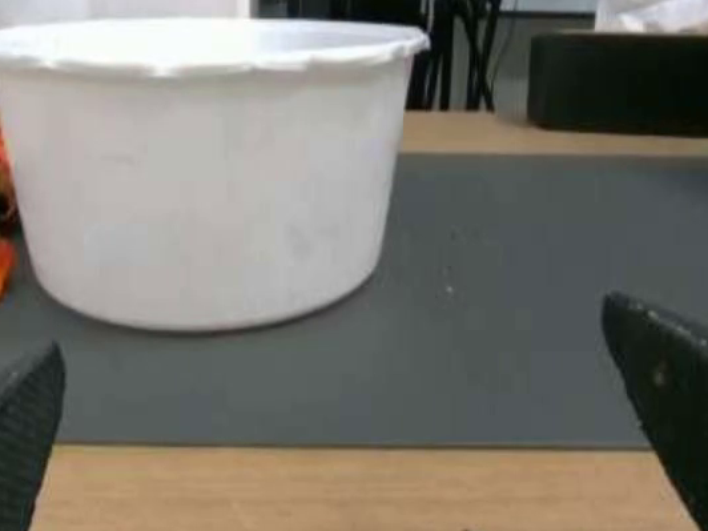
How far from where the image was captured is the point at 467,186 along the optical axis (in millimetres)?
507

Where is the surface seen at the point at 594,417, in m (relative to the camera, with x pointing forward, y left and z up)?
(0.239, -0.083, -0.040)

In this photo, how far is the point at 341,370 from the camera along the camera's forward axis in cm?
25.5

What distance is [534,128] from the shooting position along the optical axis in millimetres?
736

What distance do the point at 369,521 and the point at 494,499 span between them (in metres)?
0.039

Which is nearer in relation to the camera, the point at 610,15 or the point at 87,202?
the point at 87,202

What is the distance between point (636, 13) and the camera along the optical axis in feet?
2.453

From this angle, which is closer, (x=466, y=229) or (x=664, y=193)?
(x=466, y=229)

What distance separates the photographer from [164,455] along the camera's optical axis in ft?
0.670

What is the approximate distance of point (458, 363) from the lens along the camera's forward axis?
0.872 feet

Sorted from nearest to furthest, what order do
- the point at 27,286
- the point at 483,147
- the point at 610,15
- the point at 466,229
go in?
the point at 27,286 < the point at 466,229 < the point at 483,147 < the point at 610,15

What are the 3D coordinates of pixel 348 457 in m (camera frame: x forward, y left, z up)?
(0.210, 0.003, -0.047)

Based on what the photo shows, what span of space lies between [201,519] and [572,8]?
2.819 meters

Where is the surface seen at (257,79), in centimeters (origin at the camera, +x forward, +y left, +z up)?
(23.2, 3.5, 5.0)

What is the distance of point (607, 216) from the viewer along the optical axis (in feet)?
1.481

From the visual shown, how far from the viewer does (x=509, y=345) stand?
0.926 ft

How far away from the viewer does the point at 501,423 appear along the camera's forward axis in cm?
23.2

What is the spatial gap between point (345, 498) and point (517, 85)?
9.054 feet

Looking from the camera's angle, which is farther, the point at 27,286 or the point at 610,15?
the point at 610,15

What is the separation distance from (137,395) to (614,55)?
0.618m

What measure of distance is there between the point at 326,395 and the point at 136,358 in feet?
0.258

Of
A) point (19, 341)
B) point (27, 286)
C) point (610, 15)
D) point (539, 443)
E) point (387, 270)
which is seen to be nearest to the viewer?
point (539, 443)

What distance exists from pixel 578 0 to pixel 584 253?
2571 mm
